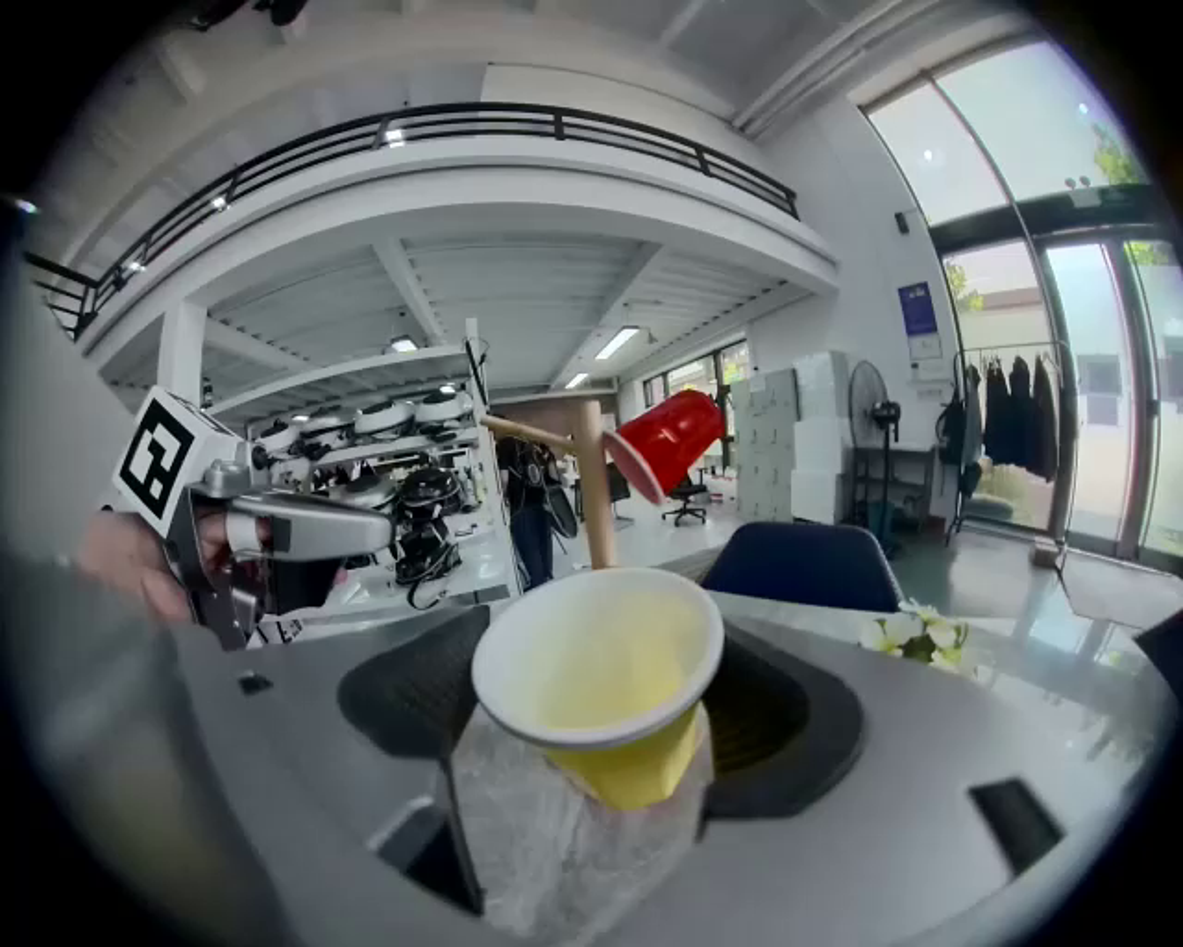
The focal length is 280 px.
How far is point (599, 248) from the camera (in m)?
1.96
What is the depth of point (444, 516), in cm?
124.9
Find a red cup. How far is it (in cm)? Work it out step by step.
Location: (655, 448)
Endpoints: (643, 413), (691, 462)
Size in pixels = √((691 − 643)² + (462 − 413)²) = 69 px
Real size ≈ 4.8 cm
Distance from the camera = focal length × real size / size in pixels = 280 × 4.8 / 69 = 19.5 cm
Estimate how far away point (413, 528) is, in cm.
120.1
